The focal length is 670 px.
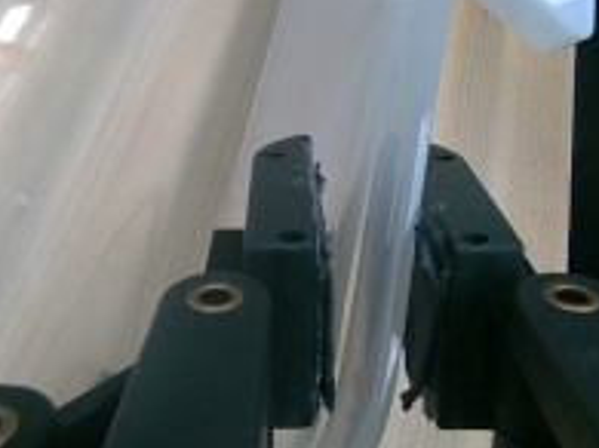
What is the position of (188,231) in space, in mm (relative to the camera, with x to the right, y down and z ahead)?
(-30, 2, 182)

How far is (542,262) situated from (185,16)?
13.5 cm

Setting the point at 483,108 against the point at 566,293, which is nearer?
the point at 566,293

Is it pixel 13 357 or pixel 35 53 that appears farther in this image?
pixel 35 53

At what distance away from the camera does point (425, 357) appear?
8.7cm

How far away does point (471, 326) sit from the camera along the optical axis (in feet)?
0.27

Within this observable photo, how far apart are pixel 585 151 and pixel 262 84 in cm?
15.9

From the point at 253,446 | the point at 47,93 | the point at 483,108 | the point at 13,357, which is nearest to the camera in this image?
the point at 253,446

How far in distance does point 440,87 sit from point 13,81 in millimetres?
133

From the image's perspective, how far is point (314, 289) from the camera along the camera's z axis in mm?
84

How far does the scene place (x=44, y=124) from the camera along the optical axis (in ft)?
0.61

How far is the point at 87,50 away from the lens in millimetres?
199

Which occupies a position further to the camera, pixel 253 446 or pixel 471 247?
pixel 471 247

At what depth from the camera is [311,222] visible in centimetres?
8.9

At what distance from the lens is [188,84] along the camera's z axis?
202 millimetres

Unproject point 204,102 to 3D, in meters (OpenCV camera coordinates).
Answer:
(-0.029, -0.037, 0.200)

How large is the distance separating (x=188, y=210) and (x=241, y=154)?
24mm

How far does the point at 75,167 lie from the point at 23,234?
0.02 meters

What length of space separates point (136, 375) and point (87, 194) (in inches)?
4.90

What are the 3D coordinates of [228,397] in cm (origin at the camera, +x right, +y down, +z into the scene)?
(-0.7, 1.6, 6.2)

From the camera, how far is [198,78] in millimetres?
203

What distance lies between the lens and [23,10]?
0.656 ft

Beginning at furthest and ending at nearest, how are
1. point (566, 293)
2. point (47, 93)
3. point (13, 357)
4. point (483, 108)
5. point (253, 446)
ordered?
point (483, 108)
point (47, 93)
point (13, 357)
point (566, 293)
point (253, 446)
